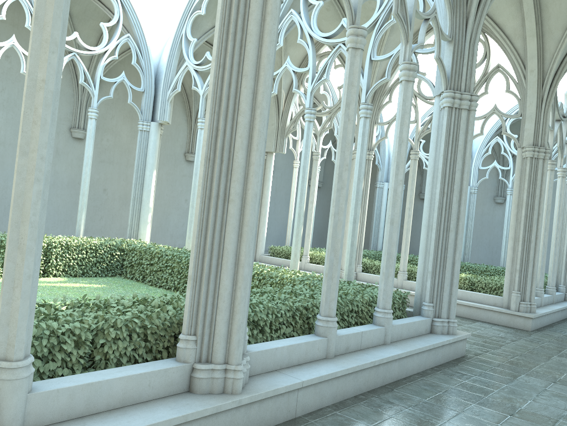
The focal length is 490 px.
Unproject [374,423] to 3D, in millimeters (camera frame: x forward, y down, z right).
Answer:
(4645, 1988, 862)

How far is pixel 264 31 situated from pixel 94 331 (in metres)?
2.81

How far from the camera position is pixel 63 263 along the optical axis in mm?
10715

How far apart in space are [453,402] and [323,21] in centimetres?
1106

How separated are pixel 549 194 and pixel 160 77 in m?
10.6

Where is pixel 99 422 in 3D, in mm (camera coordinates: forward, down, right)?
(3246, 1385, -1213)

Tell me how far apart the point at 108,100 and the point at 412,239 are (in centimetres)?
1711

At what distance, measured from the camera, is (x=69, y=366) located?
3.67 m

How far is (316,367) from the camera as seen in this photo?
5.03 meters

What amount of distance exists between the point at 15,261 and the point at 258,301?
2.92 metres

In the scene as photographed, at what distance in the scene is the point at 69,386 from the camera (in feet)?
10.6

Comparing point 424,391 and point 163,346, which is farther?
point 424,391

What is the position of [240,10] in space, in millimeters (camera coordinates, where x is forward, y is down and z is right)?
(4073, -1674, -356)

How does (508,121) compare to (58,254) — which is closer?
(58,254)

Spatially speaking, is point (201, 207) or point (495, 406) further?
point (495, 406)

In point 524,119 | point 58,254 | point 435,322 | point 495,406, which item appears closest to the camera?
point 495,406

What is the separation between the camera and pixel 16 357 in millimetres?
2959

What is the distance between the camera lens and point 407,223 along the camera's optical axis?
13115 mm

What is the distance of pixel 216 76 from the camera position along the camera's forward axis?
405cm

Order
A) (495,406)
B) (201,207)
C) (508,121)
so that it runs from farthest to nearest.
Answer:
(508,121)
(495,406)
(201,207)

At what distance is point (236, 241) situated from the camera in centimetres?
407

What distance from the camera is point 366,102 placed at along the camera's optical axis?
880cm

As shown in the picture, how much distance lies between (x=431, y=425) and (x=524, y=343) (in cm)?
548
